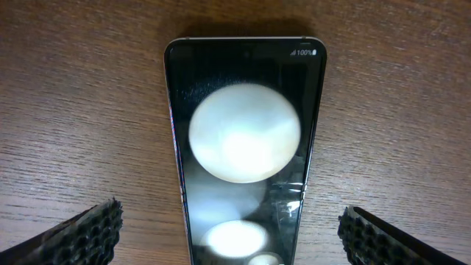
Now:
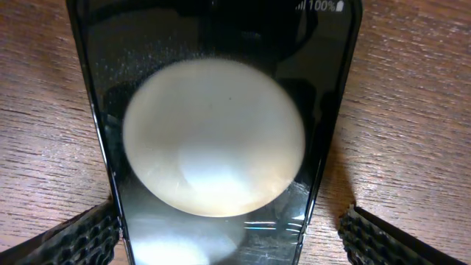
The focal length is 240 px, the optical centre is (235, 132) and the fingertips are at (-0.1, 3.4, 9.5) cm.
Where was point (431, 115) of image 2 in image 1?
[388, 116]
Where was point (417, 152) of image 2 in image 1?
[381, 139]
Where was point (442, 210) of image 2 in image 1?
[401, 178]
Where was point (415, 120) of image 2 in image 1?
[378, 119]
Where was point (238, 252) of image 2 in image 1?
[260, 208]
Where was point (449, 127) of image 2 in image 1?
[399, 123]
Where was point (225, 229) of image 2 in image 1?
[251, 191]
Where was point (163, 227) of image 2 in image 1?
[210, 192]
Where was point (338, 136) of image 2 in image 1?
[331, 131]
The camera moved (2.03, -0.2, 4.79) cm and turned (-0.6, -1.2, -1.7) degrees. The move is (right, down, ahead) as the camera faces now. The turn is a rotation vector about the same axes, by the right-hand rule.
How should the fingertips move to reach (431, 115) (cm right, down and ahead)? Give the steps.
In image 1: (388, 116)
Lens distortion: small
With the camera's turn undone = (388, 116) rotated by (0.6, 1.2, 1.7) degrees = (396, 118)
Disparity in x = 396 − 431 = -35 px
Pixels from centre = 396 − 235 = 161 px
Depth = (focal length × move right − pixels from centre × move ahead) / disparity = (240 × 2.03 − 161 × 4.79) / (-35) = (487.2 − 771.19) / (-35) = -283.99 / (-35) = 8.1 cm
Right of the camera = (x − centre x) × depth / focal length = (431 − 235) × 8.1 / 240 = 6.6 cm
Down from the camera = (y − centre y) × depth / focal length = (115 − 132) × 8.1 / 240 = -0.6 cm
Offset = (right, down, depth) − fingertips = (6.6, -0.6, 8.1) − (-0.1, 3.4, 9.5) = (6.7, -4.0, -1.4) cm
Between the fingers? no
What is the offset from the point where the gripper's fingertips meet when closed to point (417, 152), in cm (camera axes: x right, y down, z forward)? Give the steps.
In image 1: (381, 139)
Lens distortion: small
With the camera's turn undone = (381, 139) rotated by (0.6, 1.2, 1.7) degrees = (388, 141)
Disparity in x = 388 − 417 = -29 px
Pixels from centre = 388 − 235 = 153 px
Depth = (focal length × move right − pixels from centre × move ahead) / disparity = (240 × 2.03 − 153 × 4.79) / (-29) = (487.2 − 732.87) / (-29) = -245.67 / (-29) = 8.5 cm
Right of the camera = (x − centre x) × depth / focal length = (417 − 235) × 8.5 / 240 = 6.4 cm
Down from the camera = (y − centre y) × depth / focal length = (152 − 132) × 8.5 / 240 = 0.7 cm
Offset = (right, down, depth) − fingertips = (6.4, 0.7, 8.5) − (-0.1, 3.4, 9.5) = (6.5, -2.7, -1.0) cm
Between the fingers? no
